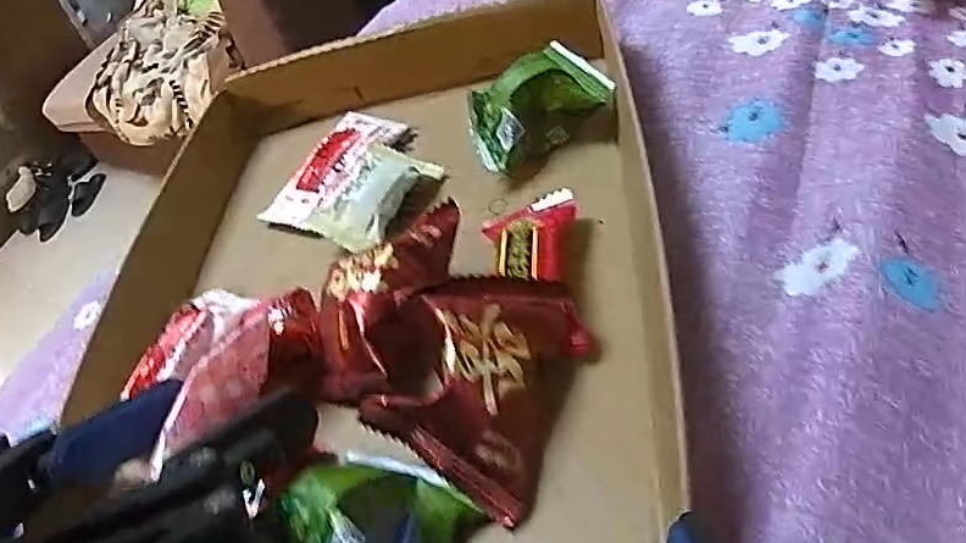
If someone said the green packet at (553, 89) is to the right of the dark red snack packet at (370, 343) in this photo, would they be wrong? No.
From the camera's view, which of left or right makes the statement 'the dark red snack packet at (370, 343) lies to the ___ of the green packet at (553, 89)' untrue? Right.
